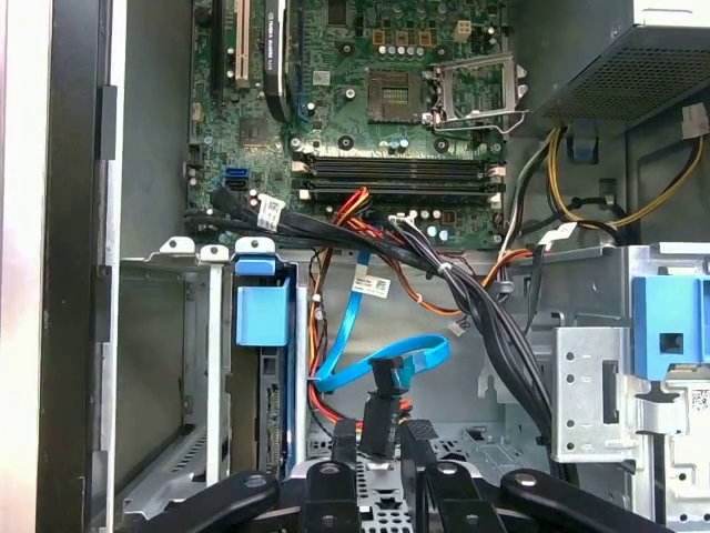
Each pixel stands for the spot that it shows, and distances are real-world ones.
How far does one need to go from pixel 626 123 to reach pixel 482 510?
34.7cm

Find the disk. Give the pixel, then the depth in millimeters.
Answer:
(269, 389), 201 millimeters

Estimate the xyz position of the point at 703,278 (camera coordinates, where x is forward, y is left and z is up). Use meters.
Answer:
(0.192, -0.155, -0.003)

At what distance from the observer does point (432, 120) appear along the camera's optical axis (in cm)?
34.7

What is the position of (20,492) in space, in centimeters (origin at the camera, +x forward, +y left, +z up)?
(17.3, 13.2, -8.8)

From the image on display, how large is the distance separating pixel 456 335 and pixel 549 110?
183 millimetres

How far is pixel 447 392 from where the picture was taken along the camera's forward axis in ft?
1.179

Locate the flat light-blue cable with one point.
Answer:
(427, 355)

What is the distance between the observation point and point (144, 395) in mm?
266

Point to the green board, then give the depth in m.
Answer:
[366, 133], 0.347 m

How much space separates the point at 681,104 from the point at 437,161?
0.165m

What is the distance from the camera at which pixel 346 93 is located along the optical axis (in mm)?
343

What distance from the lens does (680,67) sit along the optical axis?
0.815ft

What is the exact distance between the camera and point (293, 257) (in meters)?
0.349

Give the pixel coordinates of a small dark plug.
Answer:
[379, 391]

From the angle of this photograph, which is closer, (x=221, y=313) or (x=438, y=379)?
(x=221, y=313)

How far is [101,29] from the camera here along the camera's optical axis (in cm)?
18.4

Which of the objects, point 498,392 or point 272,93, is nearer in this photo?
point 272,93

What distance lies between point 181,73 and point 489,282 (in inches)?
10.83

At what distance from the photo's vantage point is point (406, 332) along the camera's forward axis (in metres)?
0.359

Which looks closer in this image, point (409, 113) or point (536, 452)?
point (536, 452)

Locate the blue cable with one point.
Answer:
[348,318]

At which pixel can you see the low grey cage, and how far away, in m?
[212,355], 0.198 m
